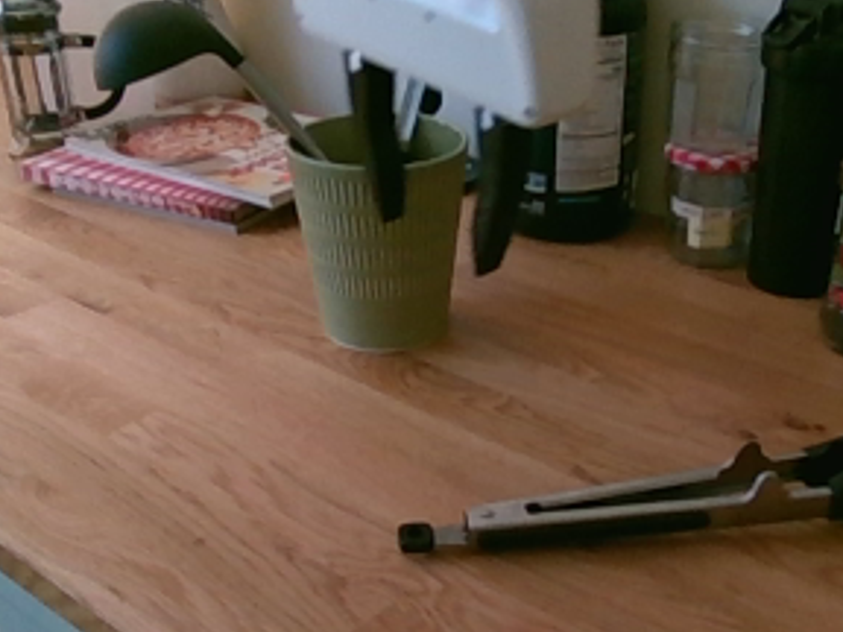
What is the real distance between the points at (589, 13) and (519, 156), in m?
0.087
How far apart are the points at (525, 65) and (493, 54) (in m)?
0.025
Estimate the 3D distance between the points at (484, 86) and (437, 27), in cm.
4.0
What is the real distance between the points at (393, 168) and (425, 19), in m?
0.116
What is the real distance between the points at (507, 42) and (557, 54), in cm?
2.3
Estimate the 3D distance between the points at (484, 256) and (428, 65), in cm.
10.0
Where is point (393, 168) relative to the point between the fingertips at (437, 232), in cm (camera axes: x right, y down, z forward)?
-2.5, -3.8, 1.1
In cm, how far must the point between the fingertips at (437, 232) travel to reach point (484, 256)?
4.9
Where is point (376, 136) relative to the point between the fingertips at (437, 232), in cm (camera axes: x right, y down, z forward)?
-3.4, -5.2, -0.7
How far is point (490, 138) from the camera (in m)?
0.555
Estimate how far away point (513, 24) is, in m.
0.493
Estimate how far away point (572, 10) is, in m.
0.500
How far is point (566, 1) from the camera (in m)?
0.497
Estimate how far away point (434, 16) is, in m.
0.541
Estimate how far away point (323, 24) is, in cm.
61.9
